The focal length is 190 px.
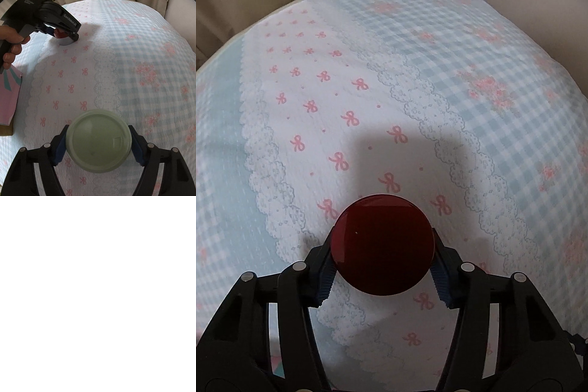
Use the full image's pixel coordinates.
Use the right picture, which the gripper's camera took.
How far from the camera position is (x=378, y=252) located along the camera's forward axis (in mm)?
77

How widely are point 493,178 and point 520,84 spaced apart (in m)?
0.12

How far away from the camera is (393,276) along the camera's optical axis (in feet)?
0.25

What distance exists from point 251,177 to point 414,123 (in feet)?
0.44

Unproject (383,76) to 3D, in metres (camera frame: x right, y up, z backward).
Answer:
(-0.006, 0.097, -0.127)

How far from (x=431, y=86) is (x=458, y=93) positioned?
2.3 centimetres

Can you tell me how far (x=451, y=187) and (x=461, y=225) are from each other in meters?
0.03

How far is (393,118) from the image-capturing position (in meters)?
0.12

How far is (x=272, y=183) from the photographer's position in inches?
4.51

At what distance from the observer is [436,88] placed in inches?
4.94

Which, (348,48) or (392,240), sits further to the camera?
(348,48)

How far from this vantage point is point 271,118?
123mm

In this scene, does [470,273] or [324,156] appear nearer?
[470,273]

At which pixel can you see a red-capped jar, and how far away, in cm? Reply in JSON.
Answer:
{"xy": [382, 244], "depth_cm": 7.7}

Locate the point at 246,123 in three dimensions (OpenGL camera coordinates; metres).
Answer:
(-0.136, 0.066, -0.123)

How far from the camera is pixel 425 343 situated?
0.316 ft

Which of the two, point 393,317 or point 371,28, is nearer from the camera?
point 393,317

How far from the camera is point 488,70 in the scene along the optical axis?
130 mm
